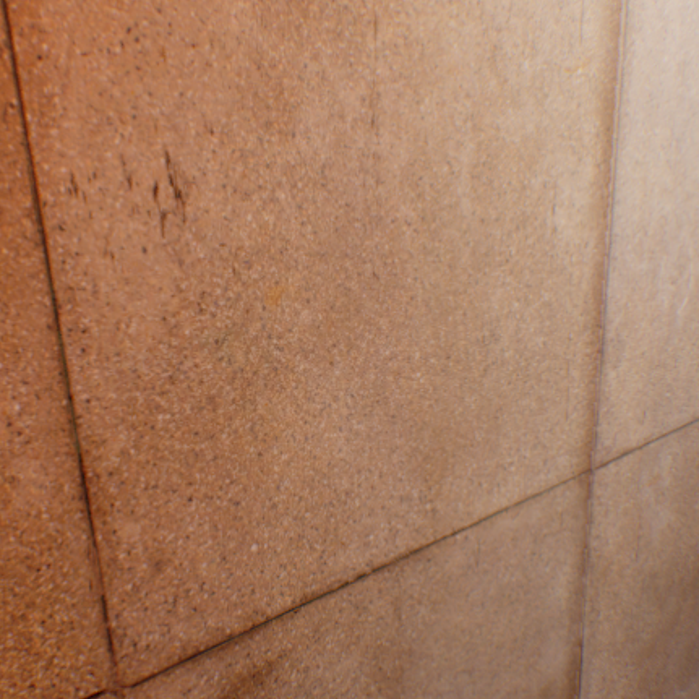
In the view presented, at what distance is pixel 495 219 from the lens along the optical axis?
1.35 metres

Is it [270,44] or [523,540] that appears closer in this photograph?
[270,44]

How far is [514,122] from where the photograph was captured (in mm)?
1340

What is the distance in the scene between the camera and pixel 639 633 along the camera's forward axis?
2206 millimetres

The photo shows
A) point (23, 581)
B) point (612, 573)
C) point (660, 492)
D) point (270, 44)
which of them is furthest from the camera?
point (660, 492)

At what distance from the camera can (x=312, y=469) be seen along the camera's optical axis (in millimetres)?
1106

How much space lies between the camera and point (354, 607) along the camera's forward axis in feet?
4.05

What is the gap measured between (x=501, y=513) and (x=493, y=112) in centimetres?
106

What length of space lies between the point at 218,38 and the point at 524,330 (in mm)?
1031

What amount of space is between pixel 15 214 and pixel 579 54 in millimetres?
1411

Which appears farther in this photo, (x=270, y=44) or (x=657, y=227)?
(x=657, y=227)

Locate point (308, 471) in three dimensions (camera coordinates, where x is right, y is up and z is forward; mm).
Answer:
(-92, -263, 1101)

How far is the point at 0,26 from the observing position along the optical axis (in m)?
0.68

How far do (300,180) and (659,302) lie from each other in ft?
4.72

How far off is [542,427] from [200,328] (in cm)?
110

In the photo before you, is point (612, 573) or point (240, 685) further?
point (612, 573)

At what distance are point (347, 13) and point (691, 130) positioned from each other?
137cm

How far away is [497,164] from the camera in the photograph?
1322 mm

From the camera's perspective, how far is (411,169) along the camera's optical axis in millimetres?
1161

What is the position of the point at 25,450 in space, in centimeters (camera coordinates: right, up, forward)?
(-51, -16, 76)

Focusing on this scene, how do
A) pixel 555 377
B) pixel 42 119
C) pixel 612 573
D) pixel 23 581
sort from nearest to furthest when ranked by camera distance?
pixel 42 119, pixel 23 581, pixel 555 377, pixel 612 573

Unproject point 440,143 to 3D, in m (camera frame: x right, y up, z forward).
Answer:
(0.19, 0.45, 1.20)

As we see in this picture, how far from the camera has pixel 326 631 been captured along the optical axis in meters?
1.19
